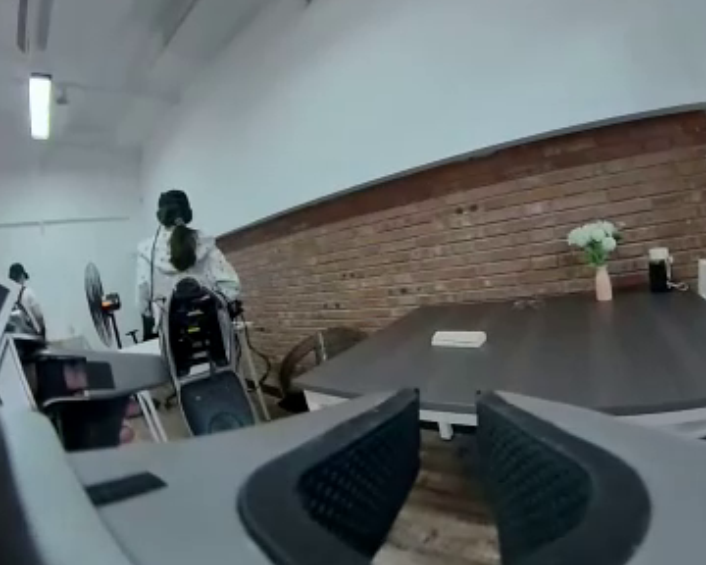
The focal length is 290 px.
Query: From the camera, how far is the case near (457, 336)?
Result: 0.865 m
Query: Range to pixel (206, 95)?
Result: 2.447 m
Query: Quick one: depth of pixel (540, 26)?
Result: 0.731 m
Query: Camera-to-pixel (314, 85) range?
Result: 1.545 m
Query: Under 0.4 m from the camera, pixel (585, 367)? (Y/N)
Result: N
